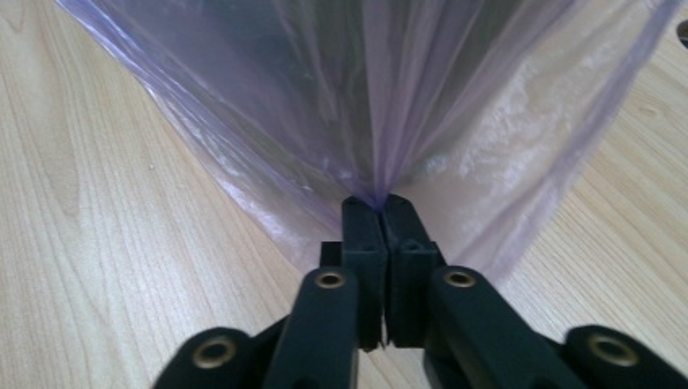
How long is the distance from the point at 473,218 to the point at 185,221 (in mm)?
134

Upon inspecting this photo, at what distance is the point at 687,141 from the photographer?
198 millimetres

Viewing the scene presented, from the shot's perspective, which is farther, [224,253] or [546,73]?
[546,73]

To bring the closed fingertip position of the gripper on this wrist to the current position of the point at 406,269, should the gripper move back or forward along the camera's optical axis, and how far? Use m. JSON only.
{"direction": "back", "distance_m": 0.036}

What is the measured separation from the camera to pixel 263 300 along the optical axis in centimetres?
14.6

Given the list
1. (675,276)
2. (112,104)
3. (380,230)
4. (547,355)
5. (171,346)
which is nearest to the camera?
(547,355)

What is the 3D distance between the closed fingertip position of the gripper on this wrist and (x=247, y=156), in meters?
0.08

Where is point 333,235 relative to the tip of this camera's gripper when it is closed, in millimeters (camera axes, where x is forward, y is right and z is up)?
(35, -13, -11)

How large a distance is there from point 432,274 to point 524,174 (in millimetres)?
135

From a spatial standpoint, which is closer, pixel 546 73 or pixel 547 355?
pixel 547 355

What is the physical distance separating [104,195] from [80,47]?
0.11 metres

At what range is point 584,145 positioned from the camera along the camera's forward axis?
0.633ft

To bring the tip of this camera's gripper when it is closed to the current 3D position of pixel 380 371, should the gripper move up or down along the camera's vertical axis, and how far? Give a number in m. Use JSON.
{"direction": "down", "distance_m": 0.062}

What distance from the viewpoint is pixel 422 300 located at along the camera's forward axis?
78 mm

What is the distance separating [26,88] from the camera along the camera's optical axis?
0.19 meters

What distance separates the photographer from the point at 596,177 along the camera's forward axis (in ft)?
0.60

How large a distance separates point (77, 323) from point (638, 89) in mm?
319

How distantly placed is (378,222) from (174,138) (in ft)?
0.44

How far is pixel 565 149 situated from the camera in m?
0.19

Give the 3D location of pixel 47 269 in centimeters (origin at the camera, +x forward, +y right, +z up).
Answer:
(14.8, -12.4, -3.2)

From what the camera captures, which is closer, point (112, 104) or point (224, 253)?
point (224, 253)

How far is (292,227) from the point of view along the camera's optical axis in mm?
156

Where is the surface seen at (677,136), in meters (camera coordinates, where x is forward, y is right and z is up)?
(0.199, 0.190, 0.033)

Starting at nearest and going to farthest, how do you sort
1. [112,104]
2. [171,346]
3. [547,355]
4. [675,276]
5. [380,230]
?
[547,355]
[380,230]
[171,346]
[675,276]
[112,104]

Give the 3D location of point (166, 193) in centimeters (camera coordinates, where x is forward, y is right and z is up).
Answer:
(16.7, -8.4, 0.0)

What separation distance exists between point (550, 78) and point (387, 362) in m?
0.18

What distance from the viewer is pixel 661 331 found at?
0.486 ft
